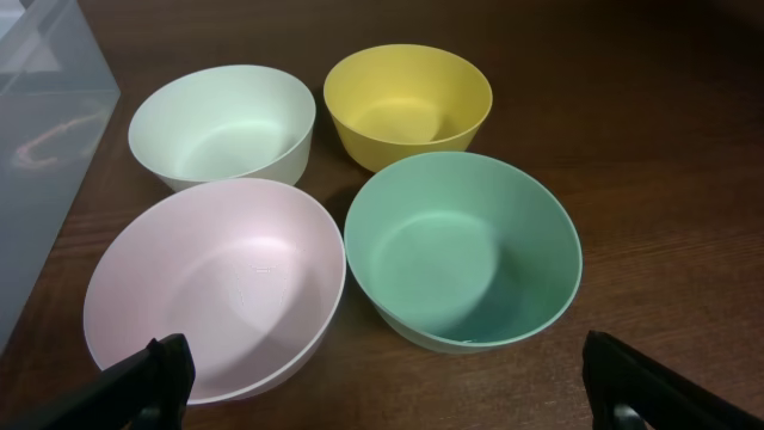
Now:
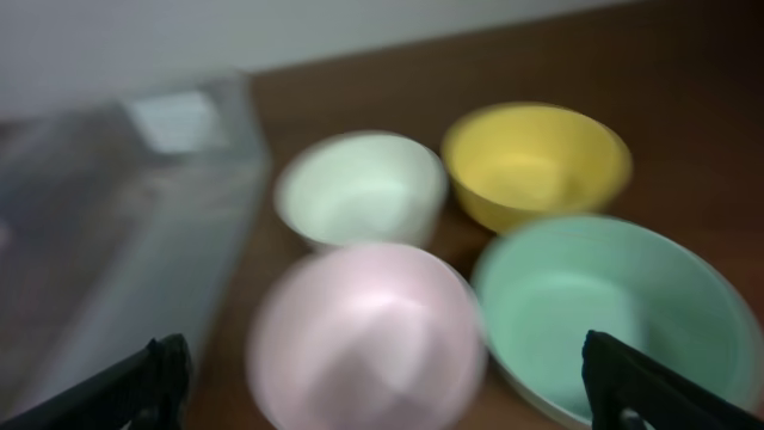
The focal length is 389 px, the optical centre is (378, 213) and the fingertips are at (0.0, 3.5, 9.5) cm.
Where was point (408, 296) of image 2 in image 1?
[278, 236]
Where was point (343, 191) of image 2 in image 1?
[208, 127]
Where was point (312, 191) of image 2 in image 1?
[169, 125]
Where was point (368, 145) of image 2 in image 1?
[237, 75]
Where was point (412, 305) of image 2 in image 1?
[282, 245]
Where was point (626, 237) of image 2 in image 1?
[489, 170]
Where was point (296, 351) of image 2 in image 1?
[151, 301]
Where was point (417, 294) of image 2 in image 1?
[287, 234]
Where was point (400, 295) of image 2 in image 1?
[269, 235]
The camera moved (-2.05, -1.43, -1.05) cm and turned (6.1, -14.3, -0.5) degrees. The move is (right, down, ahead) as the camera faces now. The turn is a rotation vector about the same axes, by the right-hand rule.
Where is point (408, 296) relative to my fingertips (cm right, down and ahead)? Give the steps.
Same point in image 1: (278, 236)
Lens distortion: small
Without the rotation = (278, 236) rotated by (-6.1, 14.3, 0.5) degrees = (376, 276)
Shift in x = 376 - 408 = -32 px
Pixels from centre = 376 - 378 = -2 px
Depth = (focal length * move right - pixels from centre * move ahead) / shift = (389 * (-2.05) - (-2) * (-1.05)) / (-32) = (-797.45 - 2.1) / (-32) = -799.55 / (-32) = 25.0 cm
Right of the camera = (x - centre x) * depth / focal length = (408 - 378) * 25.0 / 389 = 1.9 cm
Down from the camera = (y - centre y) * depth / focal length = (296 - 213) * 25.0 / 389 = 5.3 cm
Offset = (right, down, depth) - fingertips = (1.9, 5.3, 25.0) - (0.0, 3.5, 9.5) = (1.9, 1.8, 15.5) cm
If I closed now, would that point be between the fingertips? no
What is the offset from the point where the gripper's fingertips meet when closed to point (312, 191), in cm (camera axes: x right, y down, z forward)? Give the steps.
Same point in image 1: (169, 125)
Lens distortion: small
Without the rotation = (169, 125) rotated by (-6.1, 14.3, 0.5) degrees = (284, 173)
Shift in x = 284 - 312 = -28 px
Pixels from centre = 284 - 378 = -94 px
Depth = (focal length * move right - pixels from centre * move ahead) / shift = (389 * (-2.05) - (-94) * (-1.05)) / (-28) = (-797.45 - 98.7) / (-28) = -896.15 / (-28) = 32.0 cm
Right of the camera = (x - centre x) * depth / focal length = (312 - 378) * 32.0 / 389 = -5.4 cm
Down from the camera = (y - centre y) * depth / focal length = (191 - 213) * 32.0 / 389 = -1.8 cm
Offset = (right, down, depth) - fingertips = (-5.4, -1.8, 32.0) - (0.0, 3.5, 9.5) = (-5.4, -5.3, 22.5) cm
If I closed now, would that point be between the fingertips? no
